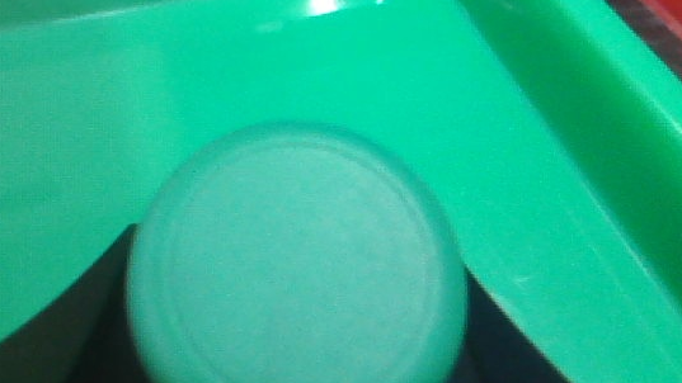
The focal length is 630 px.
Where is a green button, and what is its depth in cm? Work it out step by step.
Position in the image: (297, 293)
Endpoints: (128, 280), (462, 280)
Apparent size = 462 - 128 = 334 px
Actual size ≈ 3.7 cm
Distance from the camera = focal length * actual size / apparent size = 630 * 3.7 / 334 = 7.0 cm
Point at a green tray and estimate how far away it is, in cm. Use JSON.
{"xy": [74, 50], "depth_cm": 21.5}
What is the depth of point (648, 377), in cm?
15.0
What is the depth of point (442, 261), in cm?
7.0
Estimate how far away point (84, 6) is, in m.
0.224
